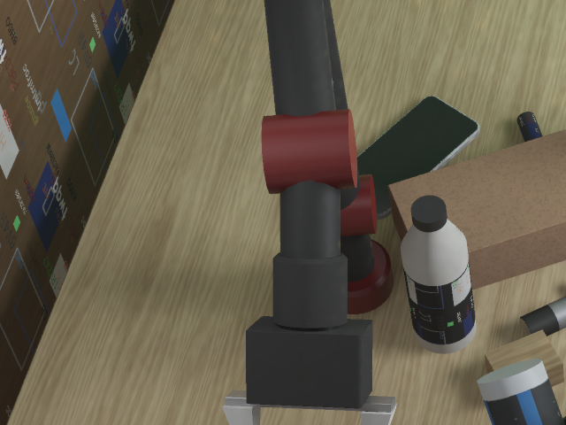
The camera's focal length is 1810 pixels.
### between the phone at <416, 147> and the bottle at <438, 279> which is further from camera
The phone

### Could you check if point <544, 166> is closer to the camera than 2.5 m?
Yes

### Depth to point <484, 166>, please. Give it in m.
~1.70 m

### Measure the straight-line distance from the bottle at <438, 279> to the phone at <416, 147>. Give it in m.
~0.27 m

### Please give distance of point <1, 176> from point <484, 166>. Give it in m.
~0.47 m

